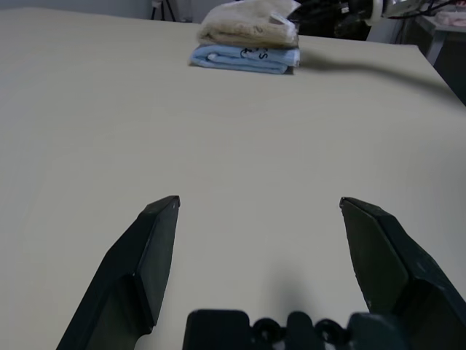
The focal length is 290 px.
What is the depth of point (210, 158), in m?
0.263
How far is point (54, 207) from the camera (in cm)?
20.4
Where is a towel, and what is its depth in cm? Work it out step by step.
Location: (214, 56)
Opposite edges: (191, 56), (298, 61)
Span in pixels = sqrt((298 - 191)**2 + (61 - 56)**2) = 107 px
Actual span ~ 18.7 cm
Depth = focal length * actual span / span in pixels = 290 * 18.7 / 107 = 50.7 cm
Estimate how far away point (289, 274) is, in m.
0.168
